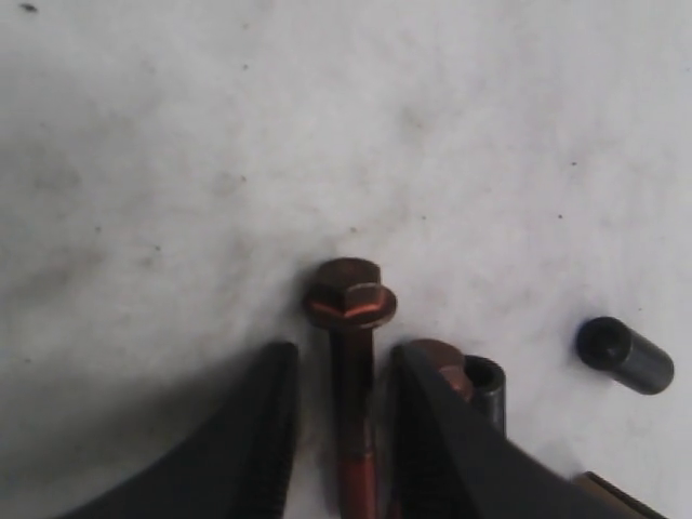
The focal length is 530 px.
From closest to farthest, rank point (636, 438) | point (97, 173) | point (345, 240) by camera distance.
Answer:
point (97, 173), point (345, 240), point (636, 438)

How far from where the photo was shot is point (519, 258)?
151 millimetres

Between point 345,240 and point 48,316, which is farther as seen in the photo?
point 345,240

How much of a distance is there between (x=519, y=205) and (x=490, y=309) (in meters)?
0.030

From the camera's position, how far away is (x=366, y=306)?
10.6 cm

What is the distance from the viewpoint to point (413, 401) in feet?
0.308

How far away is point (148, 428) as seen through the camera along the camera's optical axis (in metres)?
0.106

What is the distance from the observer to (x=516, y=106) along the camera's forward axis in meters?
0.137

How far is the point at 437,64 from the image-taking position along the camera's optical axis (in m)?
0.122

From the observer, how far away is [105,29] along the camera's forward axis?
0.286 ft

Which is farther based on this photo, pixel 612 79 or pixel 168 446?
pixel 612 79

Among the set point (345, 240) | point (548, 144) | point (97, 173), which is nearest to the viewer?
point (97, 173)

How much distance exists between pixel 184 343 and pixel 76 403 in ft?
0.069

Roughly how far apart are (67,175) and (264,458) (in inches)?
2.21

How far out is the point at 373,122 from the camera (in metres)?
0.116

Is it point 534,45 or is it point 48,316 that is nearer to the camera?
point 48,316

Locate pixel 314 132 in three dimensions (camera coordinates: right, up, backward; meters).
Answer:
(-0.007, 0.021, -0.110)

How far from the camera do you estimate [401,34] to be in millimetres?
115

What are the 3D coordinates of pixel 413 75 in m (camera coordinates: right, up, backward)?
(0.015, 0.036, -0.119)

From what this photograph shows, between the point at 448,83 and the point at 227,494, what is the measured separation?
0.098 meters

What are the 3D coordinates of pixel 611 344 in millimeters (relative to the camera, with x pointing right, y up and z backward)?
(83, -34, -167)

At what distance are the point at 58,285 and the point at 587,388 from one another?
16.7 centimetres

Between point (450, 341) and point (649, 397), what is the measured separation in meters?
0.115
